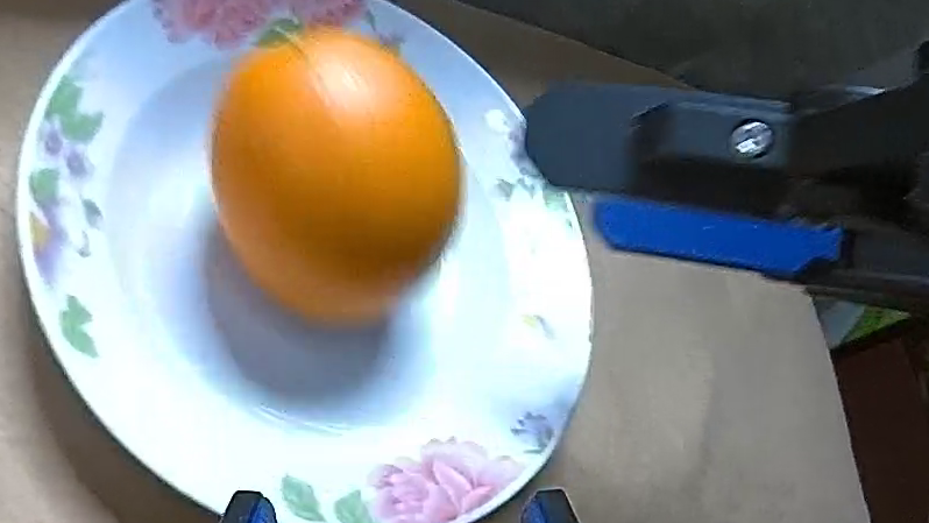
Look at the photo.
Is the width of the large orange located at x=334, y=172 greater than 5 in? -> no
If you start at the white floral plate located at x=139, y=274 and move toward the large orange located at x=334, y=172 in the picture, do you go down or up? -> up
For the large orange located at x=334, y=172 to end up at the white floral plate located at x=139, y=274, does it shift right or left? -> left
